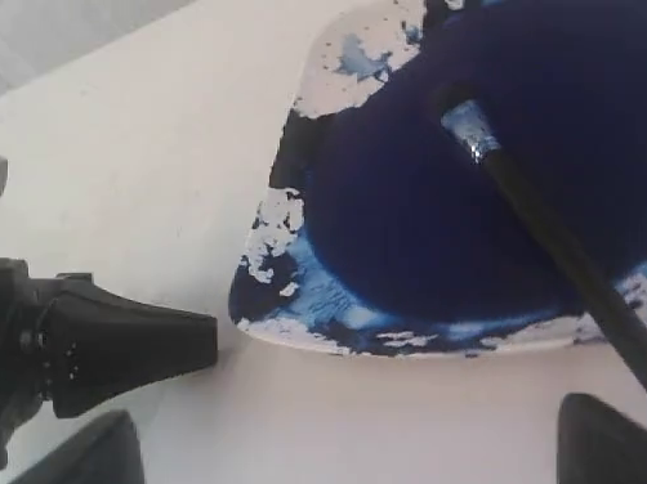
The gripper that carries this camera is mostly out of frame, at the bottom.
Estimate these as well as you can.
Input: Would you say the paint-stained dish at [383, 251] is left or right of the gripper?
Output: right
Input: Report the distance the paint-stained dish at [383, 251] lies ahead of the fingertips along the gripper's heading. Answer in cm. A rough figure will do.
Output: 18
